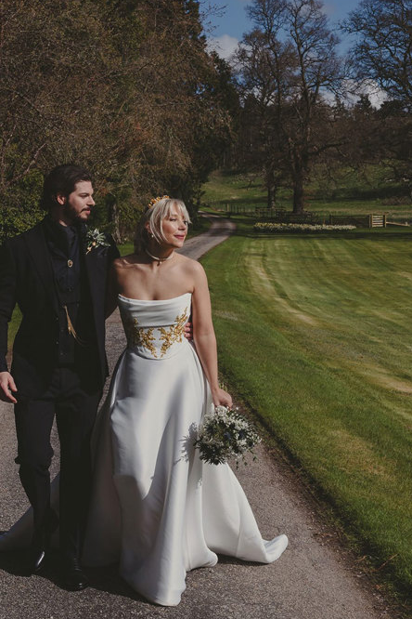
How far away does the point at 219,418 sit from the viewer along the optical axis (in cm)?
465

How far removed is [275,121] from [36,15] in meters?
39.0

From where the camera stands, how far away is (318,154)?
5457cm

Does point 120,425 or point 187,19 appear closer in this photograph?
point 120,425

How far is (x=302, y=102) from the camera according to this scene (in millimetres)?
54953

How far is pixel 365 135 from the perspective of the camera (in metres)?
49.9

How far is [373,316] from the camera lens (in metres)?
21.3

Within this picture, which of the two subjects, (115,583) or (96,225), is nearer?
(115,583)

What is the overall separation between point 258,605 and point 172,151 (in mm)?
26165

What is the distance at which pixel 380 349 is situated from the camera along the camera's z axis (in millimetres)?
16265

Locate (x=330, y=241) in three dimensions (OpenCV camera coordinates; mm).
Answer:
(7013, -3861, 42985)

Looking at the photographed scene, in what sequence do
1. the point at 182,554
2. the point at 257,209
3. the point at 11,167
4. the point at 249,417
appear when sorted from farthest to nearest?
the point at 257,209, the point at 11,167, the point at 249,417, the point at 182,554

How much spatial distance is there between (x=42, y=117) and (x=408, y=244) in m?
26.2

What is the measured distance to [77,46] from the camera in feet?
62.5

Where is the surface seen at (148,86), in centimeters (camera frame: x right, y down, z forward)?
(-211, -826, 2769)

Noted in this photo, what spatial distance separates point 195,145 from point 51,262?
122ft

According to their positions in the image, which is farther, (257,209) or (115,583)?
(257,209)

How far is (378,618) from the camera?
4493 mm

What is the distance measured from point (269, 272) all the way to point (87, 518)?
25.5 metres

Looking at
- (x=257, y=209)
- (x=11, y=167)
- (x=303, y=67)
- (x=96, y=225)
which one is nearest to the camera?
(x=11, y=167)

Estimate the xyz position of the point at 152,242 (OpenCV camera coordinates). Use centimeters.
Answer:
(-33, -41, 462)

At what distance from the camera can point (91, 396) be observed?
4734 mm

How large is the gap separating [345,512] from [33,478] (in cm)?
264
